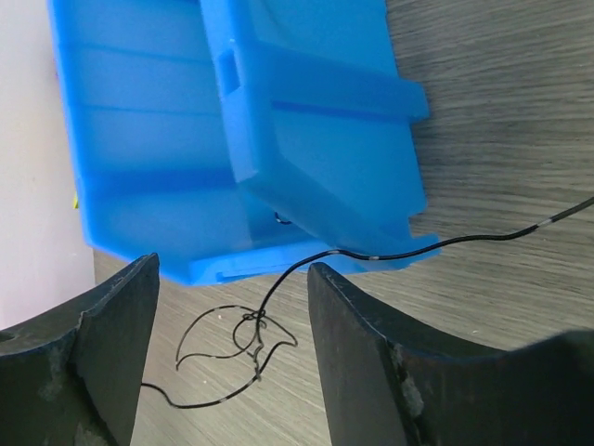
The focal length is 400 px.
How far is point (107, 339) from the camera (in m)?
0.091
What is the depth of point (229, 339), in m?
0.319
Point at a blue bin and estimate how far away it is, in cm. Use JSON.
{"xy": [189, 180], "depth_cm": 25.6}
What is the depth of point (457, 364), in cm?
4.8
